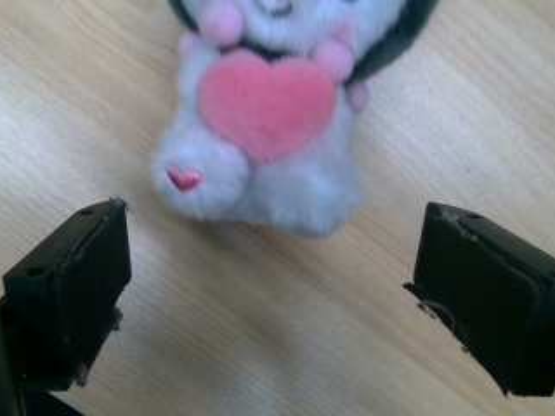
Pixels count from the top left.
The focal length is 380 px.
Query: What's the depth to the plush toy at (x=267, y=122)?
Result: approx. 83 millimetres
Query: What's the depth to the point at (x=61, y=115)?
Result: approx. 122 millimetres
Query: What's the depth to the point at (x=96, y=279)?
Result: approx. 76 millimetres
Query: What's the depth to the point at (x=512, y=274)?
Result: approx. 70 millimetres
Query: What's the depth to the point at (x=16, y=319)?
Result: approx. 61 millimetres
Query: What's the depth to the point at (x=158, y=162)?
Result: approx. 85 millimetres
